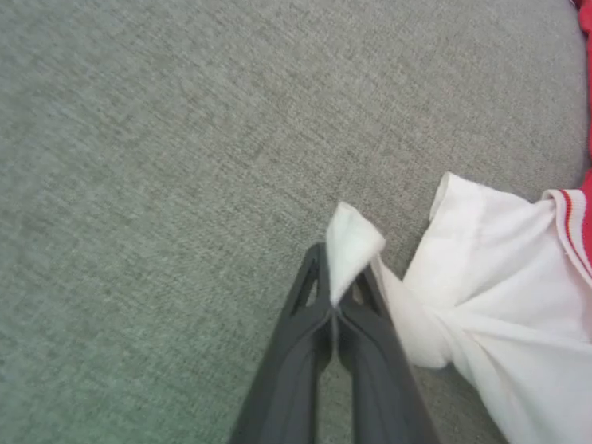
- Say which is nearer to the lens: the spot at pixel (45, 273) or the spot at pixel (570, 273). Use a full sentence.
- In the depth comparison of the spot at pixel (45, 273) and the spot at pixel (570, 273), the closer one is the spot at pixel (45, 273).
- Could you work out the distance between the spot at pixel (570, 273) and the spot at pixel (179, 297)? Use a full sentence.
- The estimated distance from the spot at pixel (179, 297) to the spot at pixel (570, 273) is 13.4 centimeters.
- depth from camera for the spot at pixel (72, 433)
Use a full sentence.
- Relative to the camera, the spot at pixel (72, 433) sits at a depth of 9.5 centimeters.
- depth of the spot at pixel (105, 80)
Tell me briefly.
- The depth of the spot at pixel (105, 80) is 10.9 centimeters.
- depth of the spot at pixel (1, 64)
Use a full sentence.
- The spot at pixel (1, 64) has a depth from the camera of 10.3 centimeters.
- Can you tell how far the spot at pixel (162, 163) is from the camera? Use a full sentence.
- The spot at pixel (162, 163) has a depth from the camera of 10.9 centimeters.
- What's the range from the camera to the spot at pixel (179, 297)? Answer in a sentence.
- The distance from the camera to the spot at pixel (179, 297) comes out to 10.5 centimeters.
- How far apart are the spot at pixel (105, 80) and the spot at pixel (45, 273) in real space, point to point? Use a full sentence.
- The vector from the spot at pixel (105, 80) to the spot at pixel (45, 273) has a length of 5.1 centimeters.
